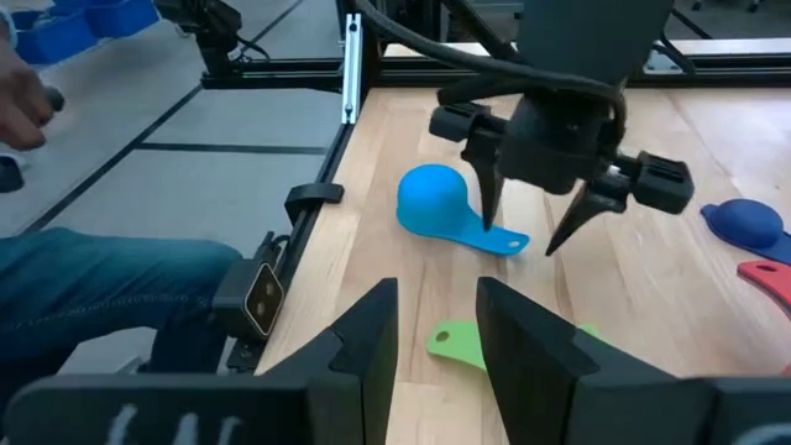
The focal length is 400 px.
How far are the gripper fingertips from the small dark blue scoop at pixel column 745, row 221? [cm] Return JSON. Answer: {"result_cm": 36.6}
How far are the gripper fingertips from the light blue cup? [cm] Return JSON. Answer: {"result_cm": 25.6}
